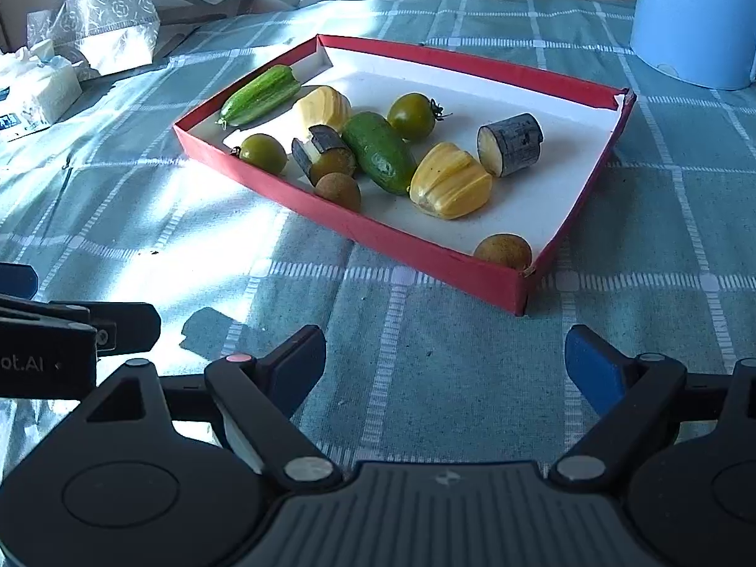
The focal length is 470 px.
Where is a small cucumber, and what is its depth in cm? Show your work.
Location: (379, 148)
Edge pixels: (362, 169), (400, 138)
Size in pixels = sqrt((400 - 362)^2 + (169 - 138)^2) = 49 px
True size: about 3.2 cm
Depth = focal length * true size / size in pixels = 470 * 3.2 / 49 = 30.7 cm
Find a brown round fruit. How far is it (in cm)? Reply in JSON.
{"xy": [503, 249], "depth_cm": 23.0}
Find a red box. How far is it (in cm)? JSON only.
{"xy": [506, 288], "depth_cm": 21.7}
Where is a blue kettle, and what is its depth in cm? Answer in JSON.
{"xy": [703, 25], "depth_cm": 37.2}
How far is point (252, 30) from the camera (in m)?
0.56
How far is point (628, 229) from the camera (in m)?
0.27
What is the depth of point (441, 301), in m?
0.24
